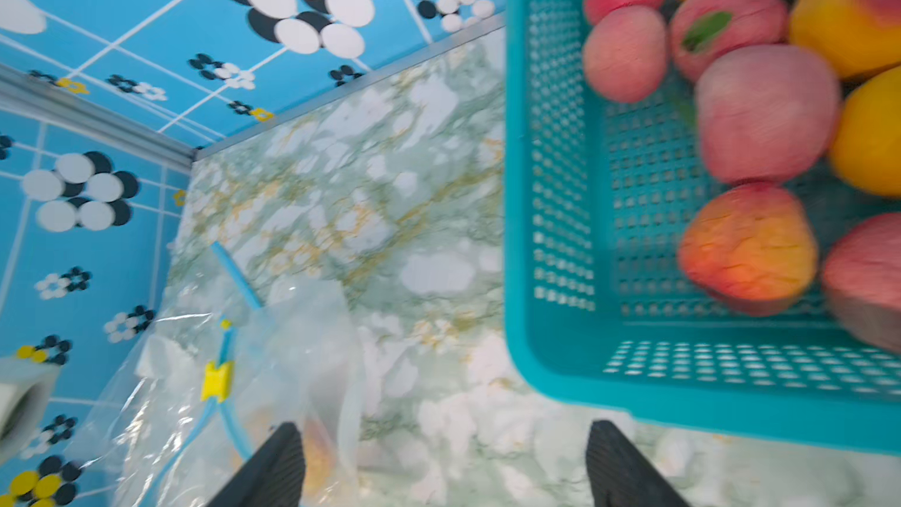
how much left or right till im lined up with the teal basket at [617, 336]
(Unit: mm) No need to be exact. 122 millimetres to the right.
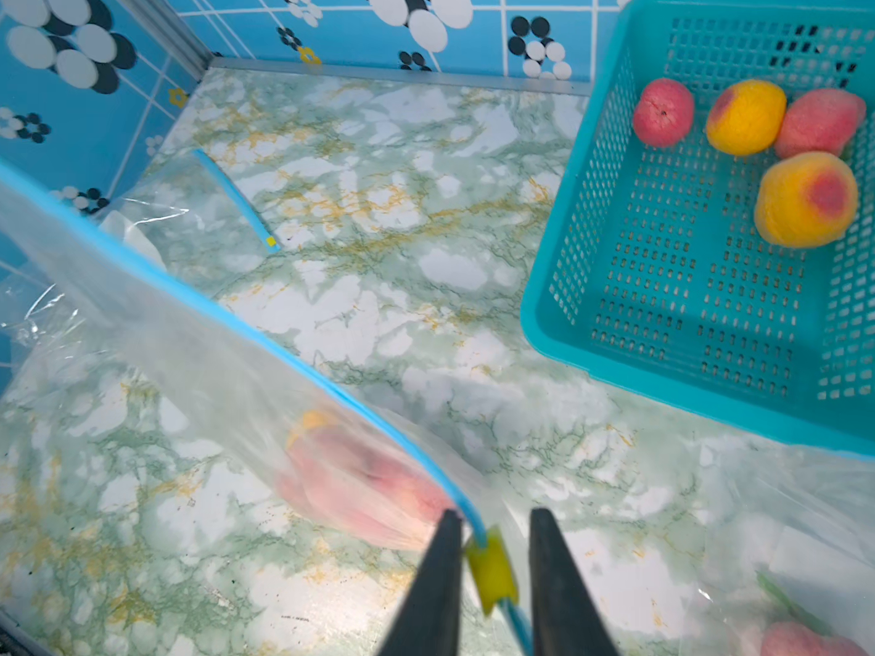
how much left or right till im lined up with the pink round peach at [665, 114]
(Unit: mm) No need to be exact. 177 millimetres to the right.
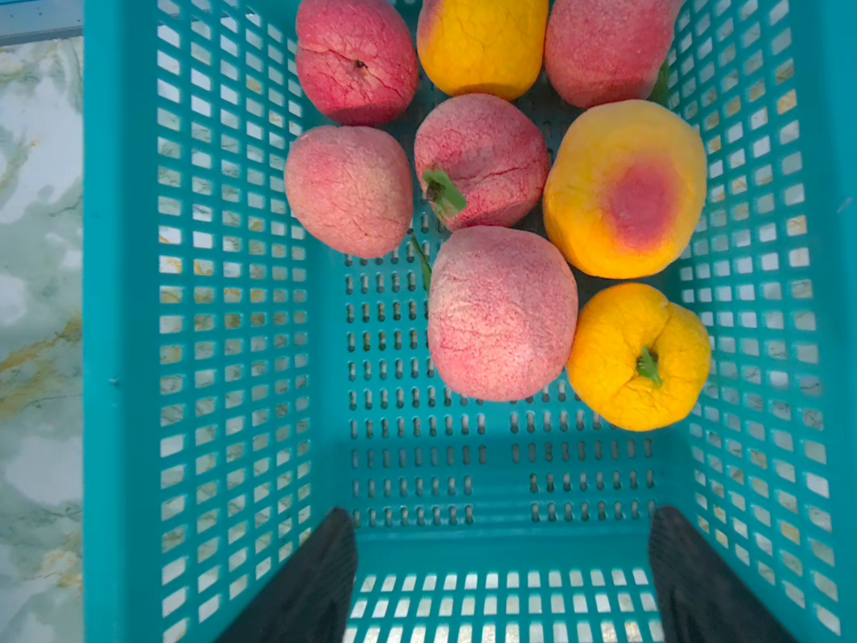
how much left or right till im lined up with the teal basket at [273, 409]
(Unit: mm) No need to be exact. 105 millimetres to the left.
